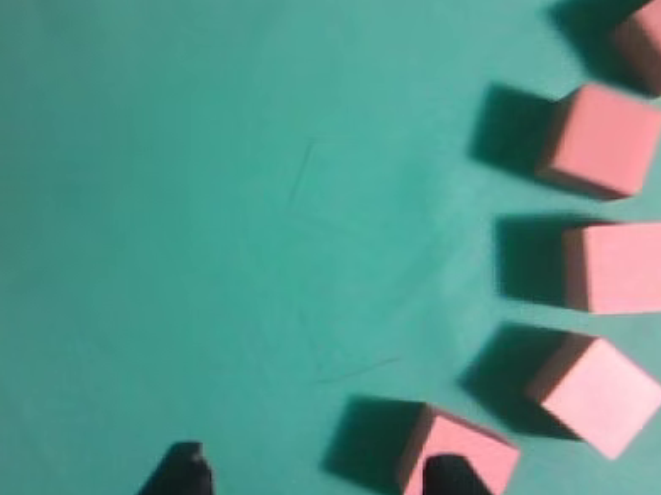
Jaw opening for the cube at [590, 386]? Around 0.037 metres
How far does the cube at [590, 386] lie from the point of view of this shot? Around 0.275 metres
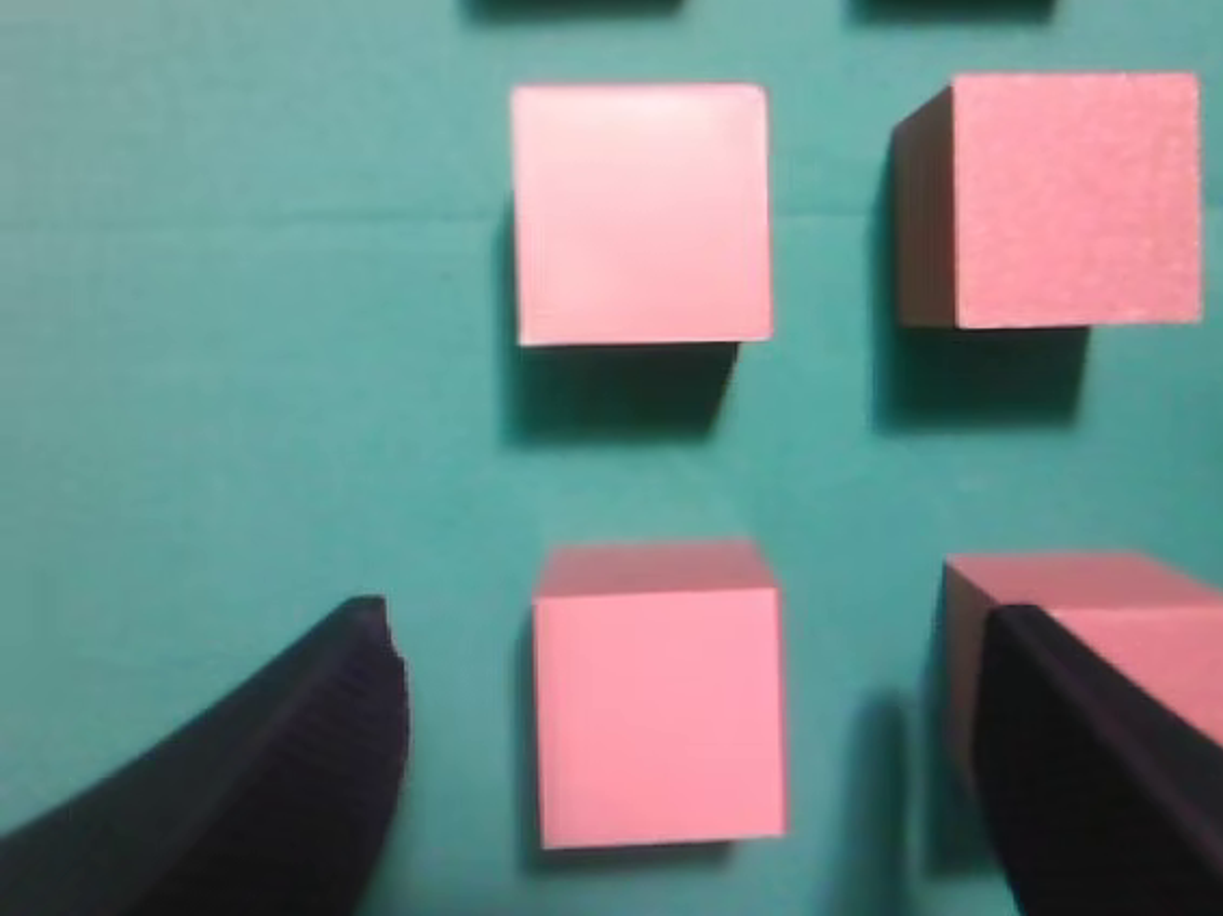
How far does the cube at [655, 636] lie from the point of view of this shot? Around 0.126 metres
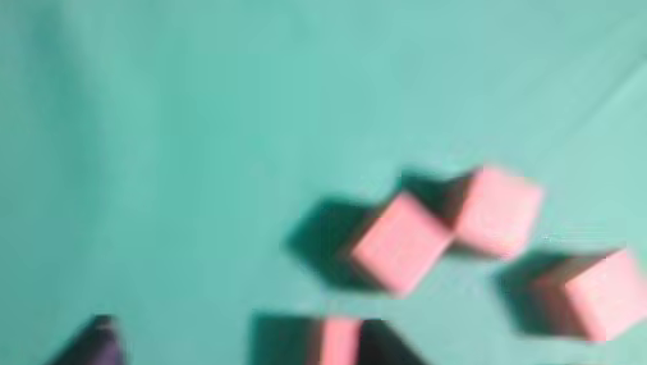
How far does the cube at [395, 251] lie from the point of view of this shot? Around 0.255 metres
